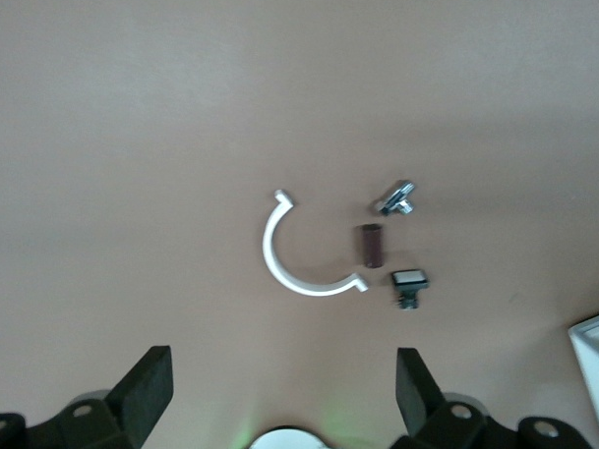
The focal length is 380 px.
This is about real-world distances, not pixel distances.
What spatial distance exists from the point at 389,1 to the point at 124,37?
344mm

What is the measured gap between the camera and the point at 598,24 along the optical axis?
0.476 metres

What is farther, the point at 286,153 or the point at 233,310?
the point at 233,310

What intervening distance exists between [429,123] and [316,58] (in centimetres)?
17.7

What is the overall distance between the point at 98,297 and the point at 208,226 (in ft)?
0.729

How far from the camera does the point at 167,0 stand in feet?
1.579

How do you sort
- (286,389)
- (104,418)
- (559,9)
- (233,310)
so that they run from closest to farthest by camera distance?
(104,418)
(559,9)
(233,310)
(286,389)

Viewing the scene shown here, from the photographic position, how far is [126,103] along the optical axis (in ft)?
1.711

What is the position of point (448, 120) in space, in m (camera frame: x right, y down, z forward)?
(0.204, -0.143, 0.518)

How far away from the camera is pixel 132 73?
509mm

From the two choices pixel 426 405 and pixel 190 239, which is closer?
pixel 426 405

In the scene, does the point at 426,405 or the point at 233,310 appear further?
the point at 233,310

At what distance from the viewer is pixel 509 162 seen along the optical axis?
1.750 ft

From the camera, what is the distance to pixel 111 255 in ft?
1.947

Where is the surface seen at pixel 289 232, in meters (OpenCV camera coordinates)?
(-0.014, 0.012, 0.575)

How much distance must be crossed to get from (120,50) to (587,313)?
0.807 meters

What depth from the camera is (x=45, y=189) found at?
56.3cm

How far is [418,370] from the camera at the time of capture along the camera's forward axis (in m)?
0.127

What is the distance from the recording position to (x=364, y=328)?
24.57 inches

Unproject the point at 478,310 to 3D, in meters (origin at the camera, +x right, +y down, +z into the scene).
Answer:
(0.291, 0.141, 0.610)

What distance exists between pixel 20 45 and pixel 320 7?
393 millimetres

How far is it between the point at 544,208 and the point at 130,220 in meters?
0.617

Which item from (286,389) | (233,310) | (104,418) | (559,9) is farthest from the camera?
(286,389)
